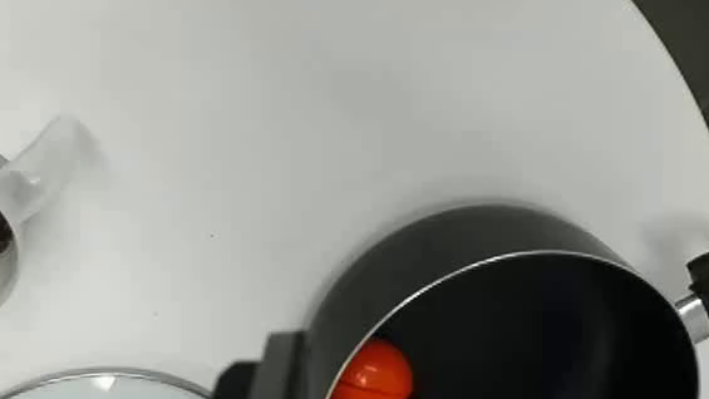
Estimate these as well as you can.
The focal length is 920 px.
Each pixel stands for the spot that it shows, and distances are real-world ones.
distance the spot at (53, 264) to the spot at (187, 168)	10 cm.
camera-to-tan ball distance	No tan ball in this image.
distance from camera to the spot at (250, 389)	14 cm.
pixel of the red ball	(372, 384)
